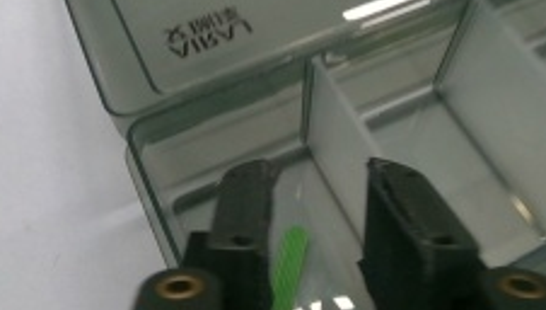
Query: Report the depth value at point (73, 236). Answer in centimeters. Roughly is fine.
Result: 15 centimeters
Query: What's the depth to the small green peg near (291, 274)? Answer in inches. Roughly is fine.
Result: 6 inches
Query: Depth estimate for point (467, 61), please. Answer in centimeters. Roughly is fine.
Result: 15 centimeters
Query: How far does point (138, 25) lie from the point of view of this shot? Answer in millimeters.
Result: 174 millimeters
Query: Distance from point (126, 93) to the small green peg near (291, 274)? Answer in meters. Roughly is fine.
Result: 0.07 meters
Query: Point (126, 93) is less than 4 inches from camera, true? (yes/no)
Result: no
